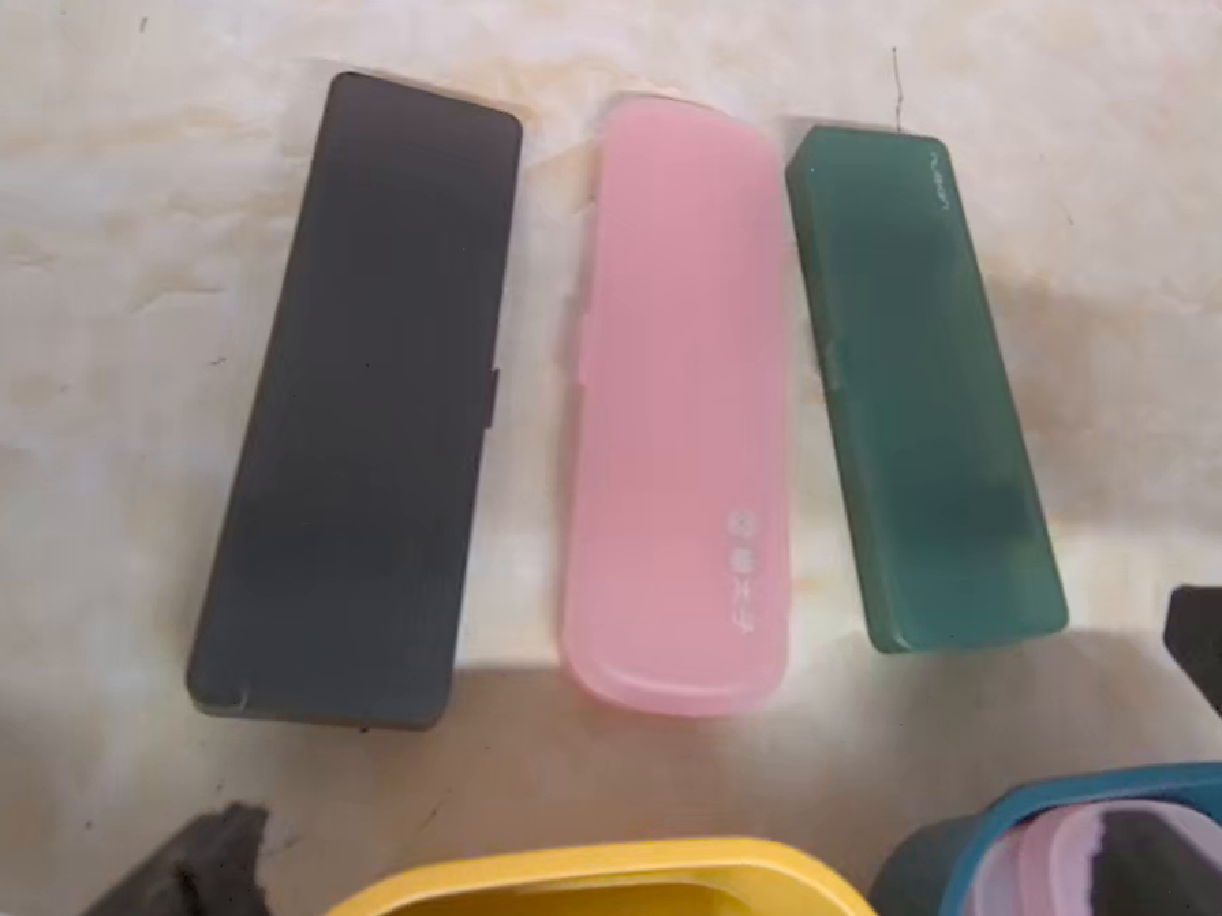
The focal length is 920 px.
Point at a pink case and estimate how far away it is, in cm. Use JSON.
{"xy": [676, 564], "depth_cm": 29.6}
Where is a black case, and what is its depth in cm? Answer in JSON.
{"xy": [331, 614], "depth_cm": 24.9}
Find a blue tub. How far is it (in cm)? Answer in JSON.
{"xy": [922, 882], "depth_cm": 25.4}
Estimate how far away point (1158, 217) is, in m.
0.46
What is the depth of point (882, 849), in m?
0.30
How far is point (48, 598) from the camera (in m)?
0.25
